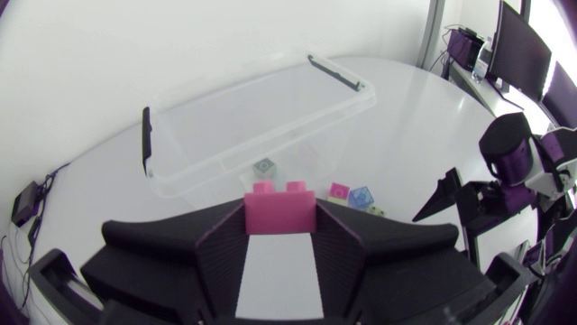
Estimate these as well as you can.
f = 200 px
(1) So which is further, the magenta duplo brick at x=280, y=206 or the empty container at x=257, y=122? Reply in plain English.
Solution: Comparing how far the magenta duplo brick at x=280, y=206 and the empty container at x=257, y=122 are from the camera, the farther is the empty container.
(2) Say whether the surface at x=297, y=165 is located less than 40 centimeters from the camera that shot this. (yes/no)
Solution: yes
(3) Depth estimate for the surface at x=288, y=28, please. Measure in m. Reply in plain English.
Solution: Measured from the camera, the surface at x=288, y=28 is 0.578 meters away.
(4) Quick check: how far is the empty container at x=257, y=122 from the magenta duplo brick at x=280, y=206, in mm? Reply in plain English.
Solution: The real-world distance between the empty container at x=257, y=122 and the magenta duplo brick at x=280, y=206 is approximately 312 millimeters.
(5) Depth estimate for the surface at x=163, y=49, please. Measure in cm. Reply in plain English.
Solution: The range from the camera to the surface at x=163, y=49 is 43.2 centimeters.
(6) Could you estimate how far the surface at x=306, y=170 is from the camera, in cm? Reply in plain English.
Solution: In camera coordinates, the surface at x=306, y=170 has a depth of 29.4 centimeters.
